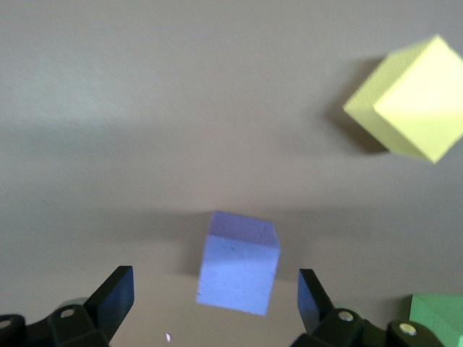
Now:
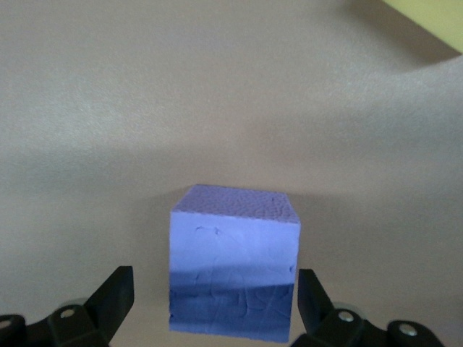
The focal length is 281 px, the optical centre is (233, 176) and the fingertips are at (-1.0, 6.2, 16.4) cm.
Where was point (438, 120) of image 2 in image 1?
[369, 188]
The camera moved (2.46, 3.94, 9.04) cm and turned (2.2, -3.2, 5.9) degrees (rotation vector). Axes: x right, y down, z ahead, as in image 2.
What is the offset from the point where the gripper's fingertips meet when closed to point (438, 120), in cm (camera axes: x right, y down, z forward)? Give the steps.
In image 1: (369, 188)
Lens distortion: small
Without the rotation = (369, 188) rotated by (-2.2, 3.2, -5.9) degrees = (390, 184)
Parallax in y = 184 - 120 = 64 px
Pixels from centre = 184 - 176 = 8 px
Depth = (focal length * move down - pixels from centre * move ahead) / parallax = (281 * 3.94 - 8 * 9.04) / 64 = (1107.14 - 72.32) / 64 = 1034.82 / 64 = 16.2 cm
Right of the camera = (x - centre x) * depth / focal length = (438 - 233) * 16.2 / 281 = 11.8 cm
Down from the camera = (y - centre y) * depth / focal length = (120 - 176) * 16.2 / 281 = -3.2 cm
From the fingertips = (right, down, depth) - fingertips = (11.8, -3.2, 16.2) - (-1.0, 6.2, 16.4) = (12.8, -9.4, -0.2) cm
Between the fingers? no
